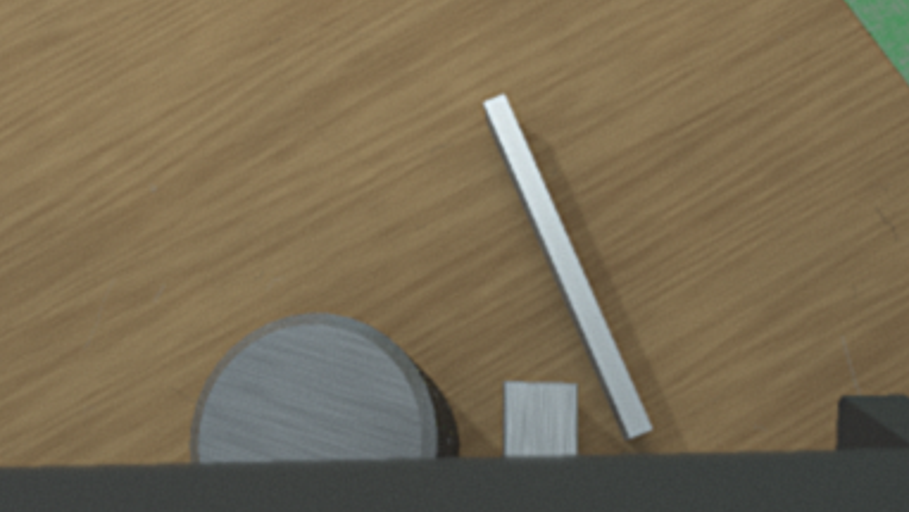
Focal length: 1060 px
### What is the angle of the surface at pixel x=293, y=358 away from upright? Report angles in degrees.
90 deg

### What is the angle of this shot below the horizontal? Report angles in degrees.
77 deg

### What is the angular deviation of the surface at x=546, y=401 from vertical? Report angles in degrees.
90 deg

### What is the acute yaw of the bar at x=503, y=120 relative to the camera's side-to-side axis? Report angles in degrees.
68 deg

